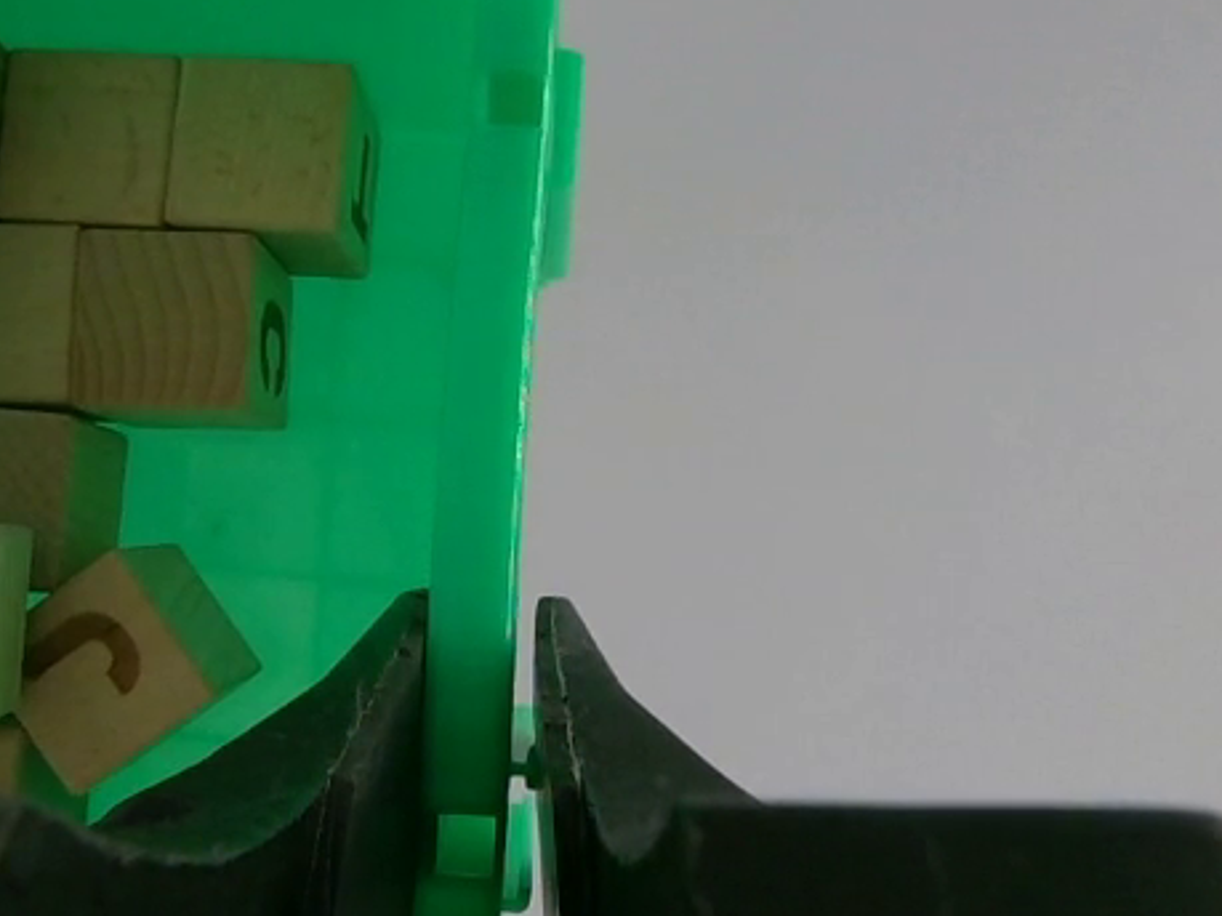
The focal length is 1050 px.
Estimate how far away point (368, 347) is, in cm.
19.3
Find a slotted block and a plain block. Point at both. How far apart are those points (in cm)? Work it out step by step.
Slotted block: pixel (137, 648), depth ≈ 16.5 cm
Plain block: pixel (278, 142), depth ≈ 16.7 cm
Difference in the image plane ≈ 8.3 cm
Depth difference = 16.7 − 16.5 = 0.2 cm
Straight-line distance = √(difference in the image plane² + depth difference²) = √(8.3² + 0.2²) = 8.3 cm
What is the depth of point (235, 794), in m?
0.078
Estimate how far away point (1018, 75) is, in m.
0.498
